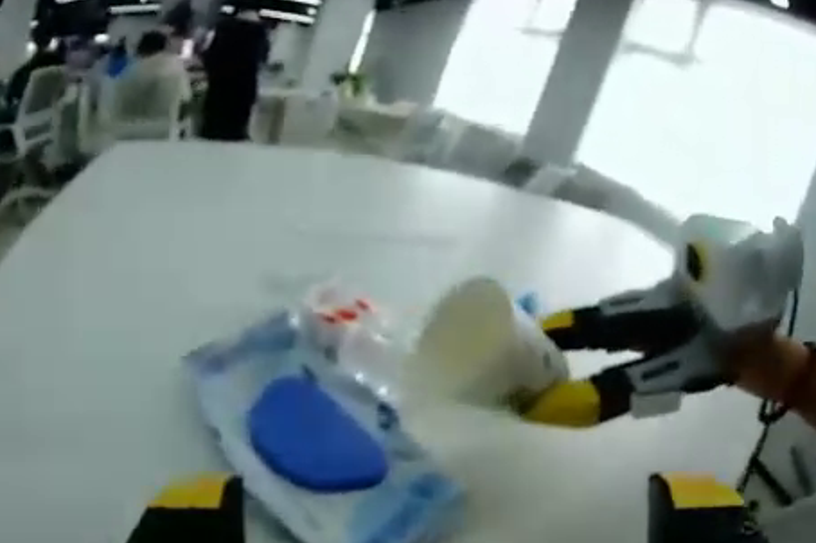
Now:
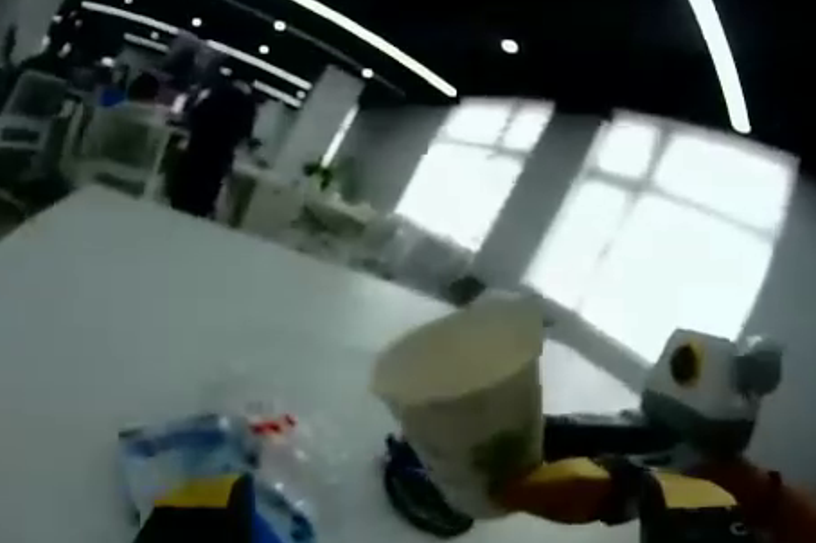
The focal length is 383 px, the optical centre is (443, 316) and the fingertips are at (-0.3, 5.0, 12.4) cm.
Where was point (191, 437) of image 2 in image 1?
[262, 343]
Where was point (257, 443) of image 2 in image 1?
[332, 335]
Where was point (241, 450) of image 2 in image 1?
[316, 346]
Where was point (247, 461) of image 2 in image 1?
[323, 355]
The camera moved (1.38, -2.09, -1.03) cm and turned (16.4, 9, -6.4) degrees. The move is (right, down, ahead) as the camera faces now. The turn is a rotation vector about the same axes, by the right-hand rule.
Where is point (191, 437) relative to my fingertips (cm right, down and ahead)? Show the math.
In image 1: (262, 343)
Lens distortion: too large to triangulate
Estimated depth ≈ 25.2 cm
Right of the camera ≈ -20.6 cm
Down from the camera ≈ 9.9 cm
Offset = (right, down, depth) - fingertips = (-20.6, 9.9, 25.2) - (-0.3, 5.0, 12.4) = (-20.3, 4.9, 12.8) cm
Between the fingers? no
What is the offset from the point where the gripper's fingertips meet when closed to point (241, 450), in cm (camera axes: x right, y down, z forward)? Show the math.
In image 1: (316, 346)
Lens distortion: too large to triangulate
Estimated depth ≈ 27.8 cm
Right of the camera ≈ -17.1 cm
Down from the camera ≈ 11.3 cm
Offset = (right, down, depth) - fingertips = (-17.1, 11.3, 27.8) - (-0.3, 5.0, 12.4) = (-16.8, 6.3, 15.4) cm
Between the fingers? no
